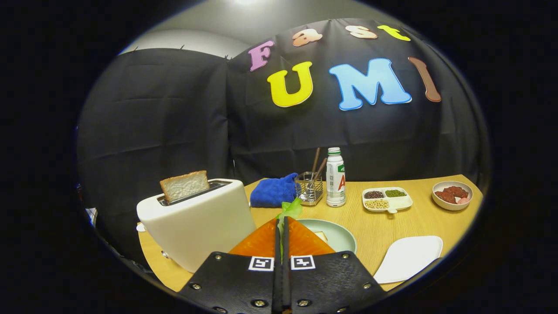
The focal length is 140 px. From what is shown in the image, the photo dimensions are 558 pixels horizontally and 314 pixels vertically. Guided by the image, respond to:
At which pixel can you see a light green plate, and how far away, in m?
(339, 236), 0.246 m

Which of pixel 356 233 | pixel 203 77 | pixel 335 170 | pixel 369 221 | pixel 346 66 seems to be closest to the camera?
pixel 356 233

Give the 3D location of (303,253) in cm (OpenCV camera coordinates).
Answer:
(1.3, 6.8, 7.6)

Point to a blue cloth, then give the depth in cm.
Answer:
(273,191), 48.8 cm

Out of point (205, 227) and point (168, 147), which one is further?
point (168, 147)

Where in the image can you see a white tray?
(409, 257)

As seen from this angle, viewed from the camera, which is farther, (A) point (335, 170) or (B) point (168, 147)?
(B) point (168, 147)

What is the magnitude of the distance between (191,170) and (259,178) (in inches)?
19.90

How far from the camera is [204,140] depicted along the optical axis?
94.8 centimetres

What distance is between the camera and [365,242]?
21.3cm

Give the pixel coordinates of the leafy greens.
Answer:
(291, 210)

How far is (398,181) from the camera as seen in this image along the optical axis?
1.569ft

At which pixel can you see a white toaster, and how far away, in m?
[198,218], 0.172 m

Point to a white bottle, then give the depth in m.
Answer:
[335, 177], 0.398 m

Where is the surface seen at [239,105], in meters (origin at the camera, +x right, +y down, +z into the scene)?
(-0.331, -0.495, 0.969)

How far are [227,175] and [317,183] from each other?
865mm

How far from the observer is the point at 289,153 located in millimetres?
806

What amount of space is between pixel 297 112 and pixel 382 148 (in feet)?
1.586

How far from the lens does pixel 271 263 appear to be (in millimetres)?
60

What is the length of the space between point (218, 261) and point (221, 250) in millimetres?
195

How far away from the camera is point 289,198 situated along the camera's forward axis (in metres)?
0.465

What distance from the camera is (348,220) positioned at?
32.2 centimetres

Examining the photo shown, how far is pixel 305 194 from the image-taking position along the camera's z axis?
1.524 feet
